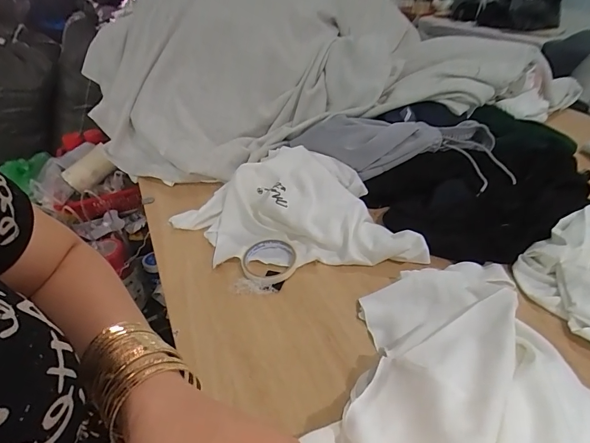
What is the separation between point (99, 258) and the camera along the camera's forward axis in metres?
0.328

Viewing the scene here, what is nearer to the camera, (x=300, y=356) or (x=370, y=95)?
(x=300, y=356)

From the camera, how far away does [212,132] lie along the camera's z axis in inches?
33.54

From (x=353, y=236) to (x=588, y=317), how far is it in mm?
317

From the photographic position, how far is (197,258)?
0.595 meters

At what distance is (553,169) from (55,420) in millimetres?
780

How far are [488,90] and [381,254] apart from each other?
439 mm

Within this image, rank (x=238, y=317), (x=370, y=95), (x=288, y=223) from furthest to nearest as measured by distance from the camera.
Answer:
1. (x=370, y=95)
2. (x=288, y=223)
3. (x=238, y=317)

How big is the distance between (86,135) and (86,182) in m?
0.264

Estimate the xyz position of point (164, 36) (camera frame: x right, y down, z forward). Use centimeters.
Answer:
(-31.1, -44.0, 85.9)

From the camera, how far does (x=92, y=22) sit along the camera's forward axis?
1987 millimetres

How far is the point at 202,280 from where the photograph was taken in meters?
0.551

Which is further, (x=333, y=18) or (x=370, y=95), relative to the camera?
(x=333, y=18)

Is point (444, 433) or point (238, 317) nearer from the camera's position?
point (444, 433)

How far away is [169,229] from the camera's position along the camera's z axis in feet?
2.173

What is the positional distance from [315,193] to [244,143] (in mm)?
267

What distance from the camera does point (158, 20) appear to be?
88.2 cm

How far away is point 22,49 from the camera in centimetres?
198.7

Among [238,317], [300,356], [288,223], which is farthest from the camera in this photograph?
[288,223]

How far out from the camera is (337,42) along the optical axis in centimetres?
82.6

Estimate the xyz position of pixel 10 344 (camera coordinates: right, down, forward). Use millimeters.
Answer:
(-130, 56, 165)

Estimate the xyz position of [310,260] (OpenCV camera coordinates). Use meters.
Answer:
(0.025, 0.062, 0.575)

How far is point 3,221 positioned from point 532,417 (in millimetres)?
443
